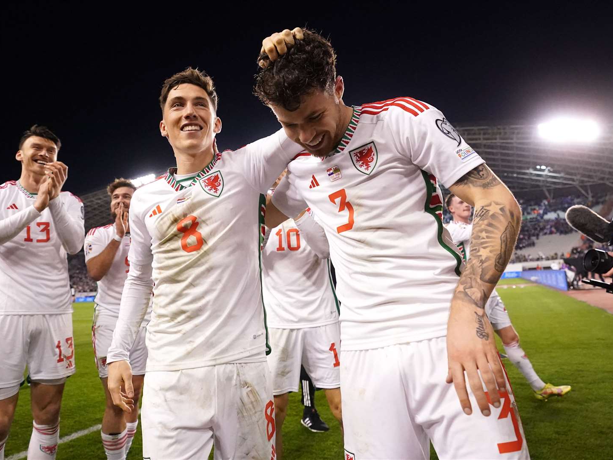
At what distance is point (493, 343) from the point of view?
4.69ft

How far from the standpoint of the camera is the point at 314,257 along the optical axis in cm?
450

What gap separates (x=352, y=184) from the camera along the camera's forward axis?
1891 millimetres

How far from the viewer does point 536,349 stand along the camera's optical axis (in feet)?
32.3

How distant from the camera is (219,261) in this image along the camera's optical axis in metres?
2.39

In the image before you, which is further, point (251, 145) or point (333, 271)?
point (333, 271)

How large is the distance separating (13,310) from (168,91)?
2.44 metres

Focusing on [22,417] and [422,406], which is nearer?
[422,406]

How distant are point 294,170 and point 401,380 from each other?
1046mm

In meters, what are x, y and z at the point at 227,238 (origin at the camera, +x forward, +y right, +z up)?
(2.42, -0.40, -0.04)

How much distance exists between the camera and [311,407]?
5730 mm

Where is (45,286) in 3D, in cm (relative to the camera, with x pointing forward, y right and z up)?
(406, -223, -48)

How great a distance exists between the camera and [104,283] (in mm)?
5088

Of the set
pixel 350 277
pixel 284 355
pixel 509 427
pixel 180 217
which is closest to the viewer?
pixel 509 427

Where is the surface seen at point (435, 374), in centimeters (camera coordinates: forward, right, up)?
(162, 44, -50)

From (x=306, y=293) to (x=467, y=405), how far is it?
9.83ft

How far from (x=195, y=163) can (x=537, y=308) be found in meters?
16.6

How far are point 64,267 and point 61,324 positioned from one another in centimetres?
52

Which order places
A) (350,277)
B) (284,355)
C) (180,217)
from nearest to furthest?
(350,277), (180,217), (284,355)

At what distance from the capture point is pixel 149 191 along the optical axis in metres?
2.68

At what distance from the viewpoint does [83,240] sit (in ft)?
13.9

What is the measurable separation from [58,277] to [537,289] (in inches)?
934

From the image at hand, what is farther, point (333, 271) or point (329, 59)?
point (333, 271)
